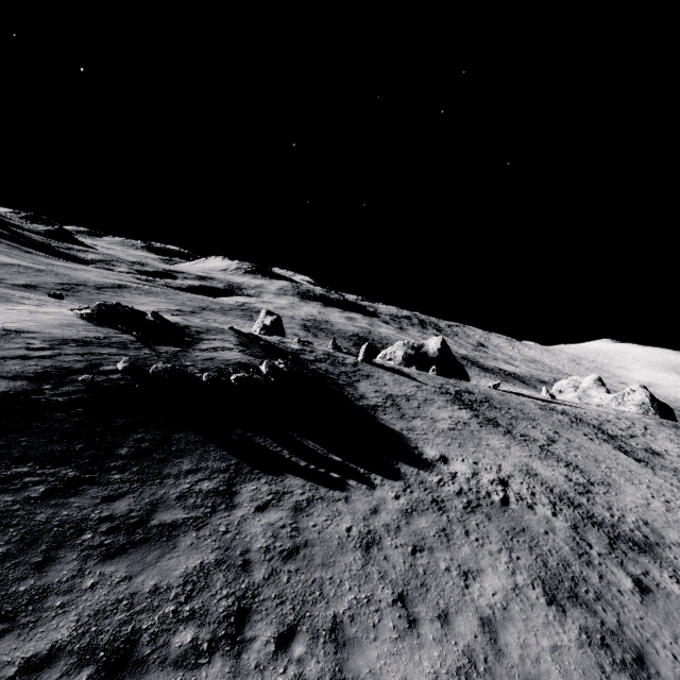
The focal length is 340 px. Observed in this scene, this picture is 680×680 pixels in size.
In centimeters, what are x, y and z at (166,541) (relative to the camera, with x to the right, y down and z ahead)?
(-431, 499, 843)

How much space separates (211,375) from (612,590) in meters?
17.5

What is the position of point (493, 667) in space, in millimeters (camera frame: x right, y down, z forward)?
(3413, 7287, 7559)

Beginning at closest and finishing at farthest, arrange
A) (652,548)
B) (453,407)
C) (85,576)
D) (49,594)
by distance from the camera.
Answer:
(49,594)
(85,576)
(652,548)
(453,407)

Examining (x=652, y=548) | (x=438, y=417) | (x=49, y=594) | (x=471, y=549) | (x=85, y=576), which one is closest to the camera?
(x=49, y=594)

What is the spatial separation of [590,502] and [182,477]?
19895 mm

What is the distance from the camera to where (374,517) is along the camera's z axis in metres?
11.9

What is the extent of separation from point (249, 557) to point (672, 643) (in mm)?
12088

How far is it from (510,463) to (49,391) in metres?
23.2

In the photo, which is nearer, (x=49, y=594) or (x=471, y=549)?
(x=49, y=594)

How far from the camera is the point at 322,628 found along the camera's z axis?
7.42 meters

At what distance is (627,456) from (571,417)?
12.3m

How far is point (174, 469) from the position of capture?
36.9 feet

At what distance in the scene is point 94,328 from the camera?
19234mm

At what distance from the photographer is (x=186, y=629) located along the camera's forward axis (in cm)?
659

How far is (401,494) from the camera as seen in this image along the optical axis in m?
13.9

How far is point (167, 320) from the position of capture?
84.5 ft

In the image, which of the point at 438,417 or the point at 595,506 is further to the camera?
the point at 438,417

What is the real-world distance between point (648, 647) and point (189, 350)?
71.6 feet

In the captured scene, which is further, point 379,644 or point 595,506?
point 595,506

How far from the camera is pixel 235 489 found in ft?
37.1

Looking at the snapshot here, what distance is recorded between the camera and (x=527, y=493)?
1698 centimetres

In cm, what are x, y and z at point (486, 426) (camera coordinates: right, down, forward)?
(1168, 692, 2719)
